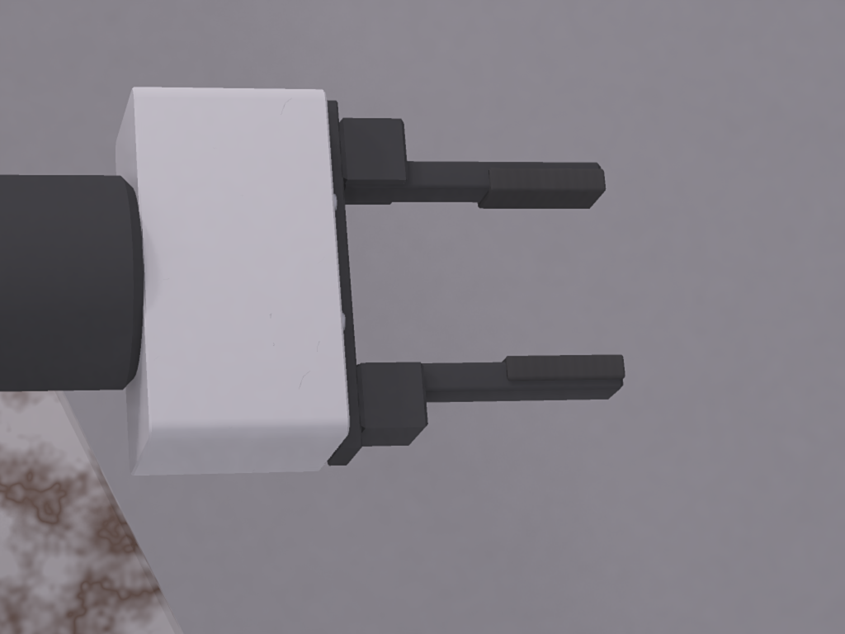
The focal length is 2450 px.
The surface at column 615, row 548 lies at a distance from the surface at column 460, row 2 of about 0.4 m.
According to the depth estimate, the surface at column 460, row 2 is 1.7 m from the camera.
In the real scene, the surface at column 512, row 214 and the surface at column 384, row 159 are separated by 1.0 m, point to point.
